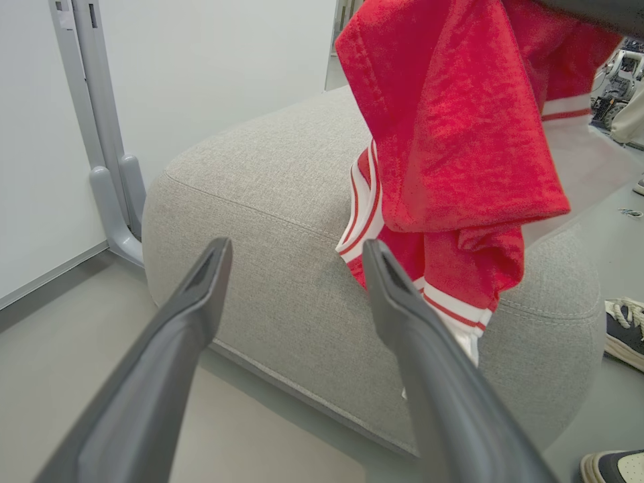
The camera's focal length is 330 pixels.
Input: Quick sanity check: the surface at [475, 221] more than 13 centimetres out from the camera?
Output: yes
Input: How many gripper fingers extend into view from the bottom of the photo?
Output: Two fingers
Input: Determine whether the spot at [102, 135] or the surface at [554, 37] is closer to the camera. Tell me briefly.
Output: That would be the surface at [554, 37].
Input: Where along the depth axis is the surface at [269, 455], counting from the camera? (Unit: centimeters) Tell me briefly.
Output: Roughly 45.0 centimetres from the viewpoint.
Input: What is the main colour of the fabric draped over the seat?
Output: The fabric is mainly red.
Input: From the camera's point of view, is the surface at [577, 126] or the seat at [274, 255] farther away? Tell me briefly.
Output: My answer is the seat at [274, 255].
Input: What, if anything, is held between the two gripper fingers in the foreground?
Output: The two gripper fingers in the foreground are open and hold nothing between them.
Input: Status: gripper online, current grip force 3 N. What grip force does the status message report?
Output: 3 N
